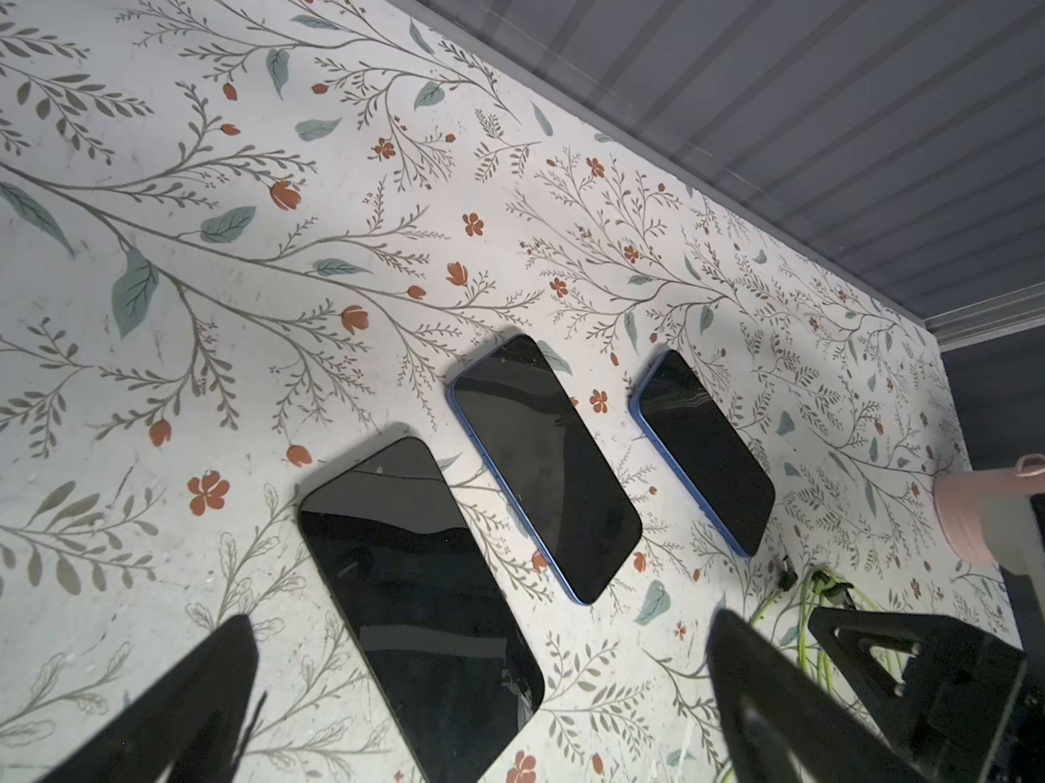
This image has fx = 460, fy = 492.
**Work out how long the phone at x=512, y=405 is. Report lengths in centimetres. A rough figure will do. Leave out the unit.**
15

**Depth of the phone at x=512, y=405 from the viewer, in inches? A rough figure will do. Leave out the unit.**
11

